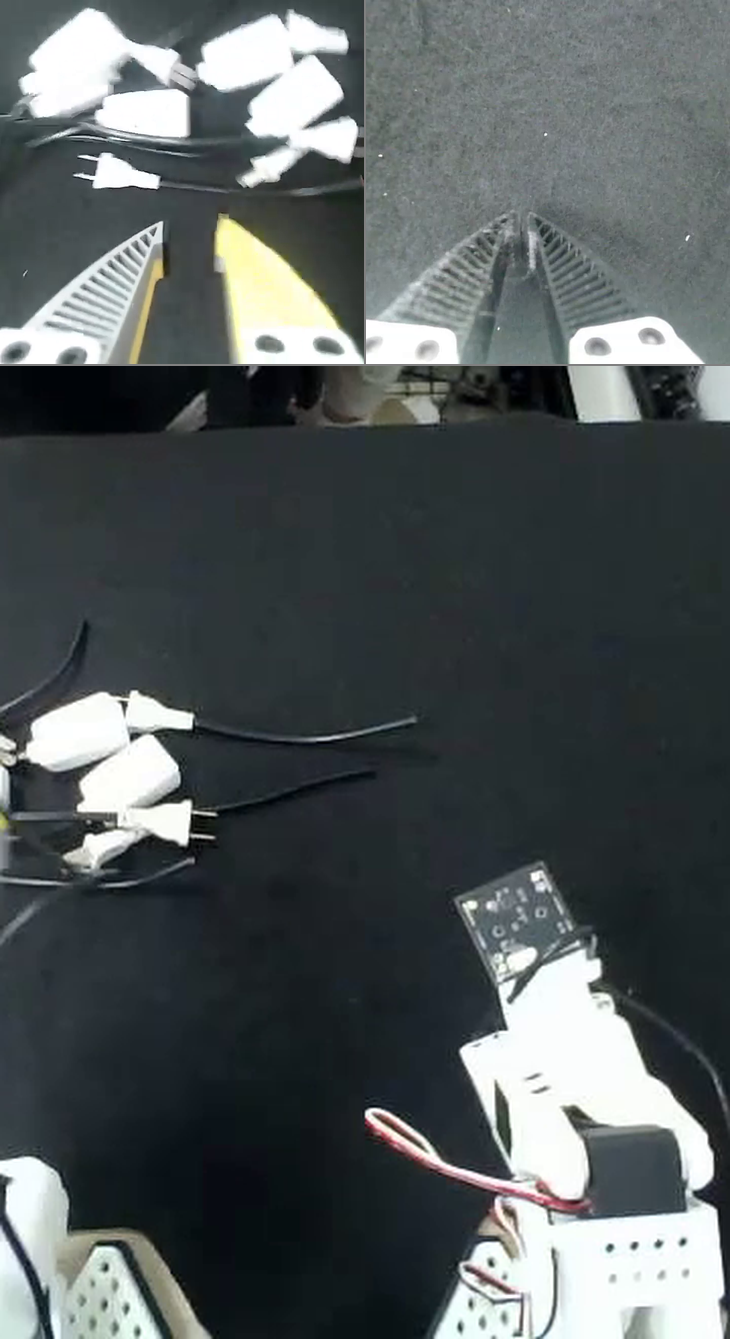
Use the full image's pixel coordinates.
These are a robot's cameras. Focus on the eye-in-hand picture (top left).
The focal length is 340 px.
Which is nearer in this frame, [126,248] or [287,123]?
[126,248]

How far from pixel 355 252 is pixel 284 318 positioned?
0.577 feet

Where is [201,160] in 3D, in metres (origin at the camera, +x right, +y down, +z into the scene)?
(0.015, -0.017, 0.264)

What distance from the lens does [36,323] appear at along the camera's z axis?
8.4 centimetres

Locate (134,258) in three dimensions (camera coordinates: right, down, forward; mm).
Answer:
(-16, 26, 115)

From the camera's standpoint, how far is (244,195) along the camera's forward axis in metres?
0.252

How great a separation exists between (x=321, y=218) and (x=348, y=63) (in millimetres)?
115

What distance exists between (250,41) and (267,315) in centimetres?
22.6

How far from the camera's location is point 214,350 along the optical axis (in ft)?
0.799

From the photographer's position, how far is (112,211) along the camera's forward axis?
27.1cm

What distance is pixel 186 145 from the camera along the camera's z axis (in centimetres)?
26.2

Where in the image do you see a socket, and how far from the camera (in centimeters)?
[295,90], 24.9 centimeters

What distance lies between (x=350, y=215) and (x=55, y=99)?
24.0 cm

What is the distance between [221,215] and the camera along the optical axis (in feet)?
0.829

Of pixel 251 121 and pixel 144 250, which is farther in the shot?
pixel 251 121

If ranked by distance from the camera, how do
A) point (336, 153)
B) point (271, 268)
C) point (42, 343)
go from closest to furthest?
1. point (42, 343)
2. point (271, 268)
3. point (336, 153)

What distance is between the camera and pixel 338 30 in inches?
9.96

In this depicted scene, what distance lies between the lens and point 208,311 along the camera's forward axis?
9.73 inches
